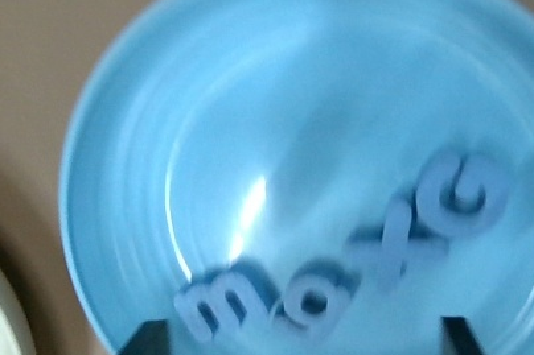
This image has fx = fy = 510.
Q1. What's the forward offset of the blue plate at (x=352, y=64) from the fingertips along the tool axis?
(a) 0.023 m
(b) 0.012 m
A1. a

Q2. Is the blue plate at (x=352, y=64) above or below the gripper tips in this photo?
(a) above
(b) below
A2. a

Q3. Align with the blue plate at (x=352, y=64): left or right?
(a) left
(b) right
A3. b

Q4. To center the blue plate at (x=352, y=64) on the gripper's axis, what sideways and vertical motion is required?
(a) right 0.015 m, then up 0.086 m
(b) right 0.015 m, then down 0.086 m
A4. a

